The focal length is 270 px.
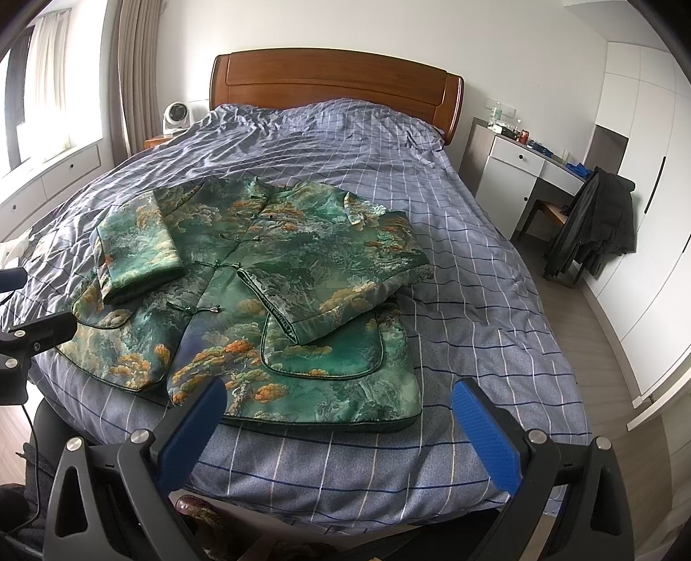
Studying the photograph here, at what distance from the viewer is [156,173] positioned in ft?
2.475

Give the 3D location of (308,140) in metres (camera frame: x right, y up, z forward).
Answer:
(-0.179, 0.715, 1.261)

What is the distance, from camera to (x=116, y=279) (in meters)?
0.303

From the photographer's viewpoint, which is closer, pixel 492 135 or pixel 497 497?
pixel 497 497

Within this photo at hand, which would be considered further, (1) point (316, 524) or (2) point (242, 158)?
(2) point (242, 158)

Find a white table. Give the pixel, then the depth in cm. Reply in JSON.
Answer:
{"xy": [535, 171], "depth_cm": 142.9}

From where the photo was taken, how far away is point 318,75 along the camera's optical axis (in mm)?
1520

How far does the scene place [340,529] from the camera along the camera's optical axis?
0.233 meters

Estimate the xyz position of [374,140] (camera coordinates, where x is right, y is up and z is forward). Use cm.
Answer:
(15.9, 75.4, 134.1)

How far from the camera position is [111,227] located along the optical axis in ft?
1.263

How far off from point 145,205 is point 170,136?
178.4 centimetres

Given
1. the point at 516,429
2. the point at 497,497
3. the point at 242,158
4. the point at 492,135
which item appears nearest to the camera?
the point at 516,429

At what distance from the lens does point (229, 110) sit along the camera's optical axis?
56.40 inches

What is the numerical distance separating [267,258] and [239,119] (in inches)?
58.81

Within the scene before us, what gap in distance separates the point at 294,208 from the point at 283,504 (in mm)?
555

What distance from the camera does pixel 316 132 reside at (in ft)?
4.499

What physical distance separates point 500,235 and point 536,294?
0.250m

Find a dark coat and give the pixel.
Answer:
(597, 221)

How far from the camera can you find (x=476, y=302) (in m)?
0.455
